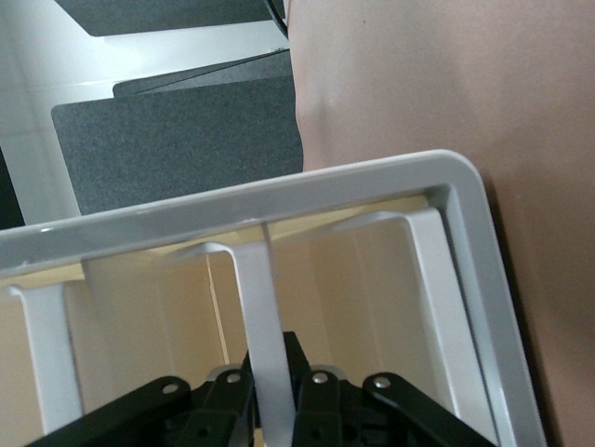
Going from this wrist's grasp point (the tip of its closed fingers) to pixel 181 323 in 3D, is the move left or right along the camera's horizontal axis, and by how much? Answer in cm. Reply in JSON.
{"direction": "left", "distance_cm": 5.6}

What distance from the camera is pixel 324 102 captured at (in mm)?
350

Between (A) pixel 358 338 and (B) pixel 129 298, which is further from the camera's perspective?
(A) pixel 358 338

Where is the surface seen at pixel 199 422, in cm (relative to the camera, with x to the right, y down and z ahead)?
(-2.5, 4.8, 8.9)

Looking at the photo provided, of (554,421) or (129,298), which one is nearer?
(554,421)

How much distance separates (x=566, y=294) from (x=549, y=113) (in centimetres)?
5.4

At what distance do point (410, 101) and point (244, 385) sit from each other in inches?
5.96

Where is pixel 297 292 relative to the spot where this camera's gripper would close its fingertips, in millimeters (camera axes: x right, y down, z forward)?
(8, -25, 42)

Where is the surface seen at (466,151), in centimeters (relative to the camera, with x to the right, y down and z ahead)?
(6.7, -3.1, 14.5)

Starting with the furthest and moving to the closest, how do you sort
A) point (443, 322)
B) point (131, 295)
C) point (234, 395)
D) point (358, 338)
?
point (358, 338) → point (131, 295) → point (443, 322) → point (234, 395)

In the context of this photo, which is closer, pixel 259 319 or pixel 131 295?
pixel 259 319

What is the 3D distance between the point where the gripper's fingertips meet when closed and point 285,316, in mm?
35

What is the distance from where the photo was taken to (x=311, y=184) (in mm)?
121

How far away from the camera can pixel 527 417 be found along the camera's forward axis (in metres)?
0.12

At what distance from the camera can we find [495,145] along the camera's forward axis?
0.419 feet

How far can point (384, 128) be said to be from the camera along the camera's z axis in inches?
8.68

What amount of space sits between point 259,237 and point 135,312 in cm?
7.1

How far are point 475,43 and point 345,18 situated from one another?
6.05 inches

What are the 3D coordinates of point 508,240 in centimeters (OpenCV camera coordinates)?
(7.5, 0.5, 13.0)

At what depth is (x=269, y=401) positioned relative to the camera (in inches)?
4.81

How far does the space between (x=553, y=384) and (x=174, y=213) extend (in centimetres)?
13.8

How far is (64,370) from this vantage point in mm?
114

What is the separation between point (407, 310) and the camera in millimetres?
154

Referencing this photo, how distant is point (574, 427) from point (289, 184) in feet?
0.40

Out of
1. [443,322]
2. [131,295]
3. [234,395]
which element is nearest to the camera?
[234,395]

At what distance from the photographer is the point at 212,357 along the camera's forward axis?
0.734 feet

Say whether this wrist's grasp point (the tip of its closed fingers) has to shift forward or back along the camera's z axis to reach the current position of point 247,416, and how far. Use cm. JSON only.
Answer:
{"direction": "back", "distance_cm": 5.8}
